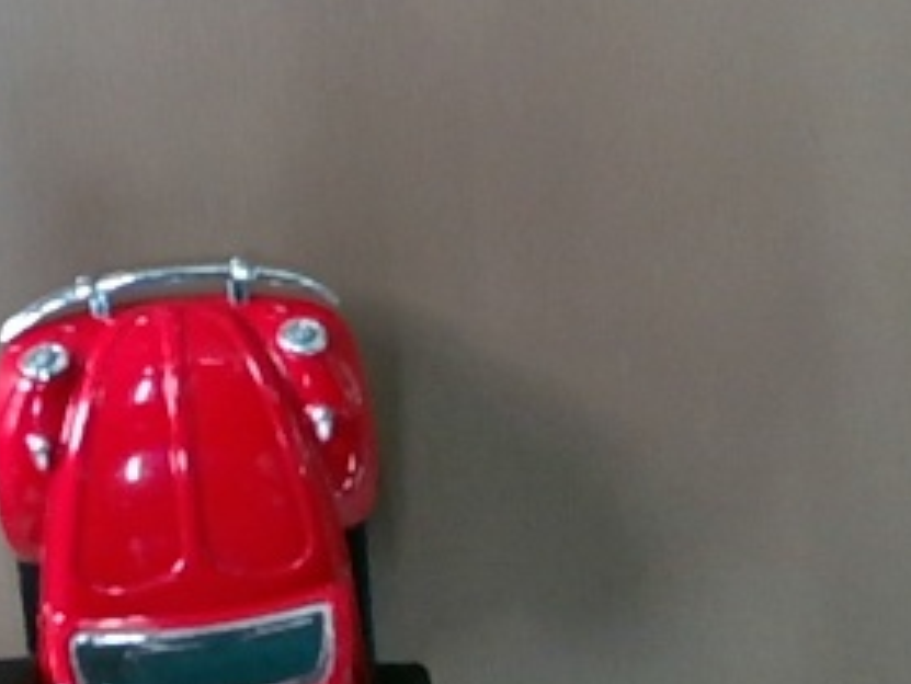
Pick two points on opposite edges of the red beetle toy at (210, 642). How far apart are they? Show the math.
Physical size ≈ 3.6 cm
Edges: (37, 648), (366, 637)
Size in pixels = √((366 - 37)² + (648 - 637)²) = 329 px
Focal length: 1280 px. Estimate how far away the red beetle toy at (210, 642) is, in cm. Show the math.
Distance = focal length · physical size / size in pixels = 1280 · 3.6 / 329 = 14.0 cm
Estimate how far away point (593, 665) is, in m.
0.177
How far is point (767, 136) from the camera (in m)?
0.170
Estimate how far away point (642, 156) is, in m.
0.169
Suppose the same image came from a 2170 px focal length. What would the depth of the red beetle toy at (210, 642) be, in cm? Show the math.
Distance = focal length · physical size / size in pixels = 2170 · 3.6 / 329 = 23.7 cm
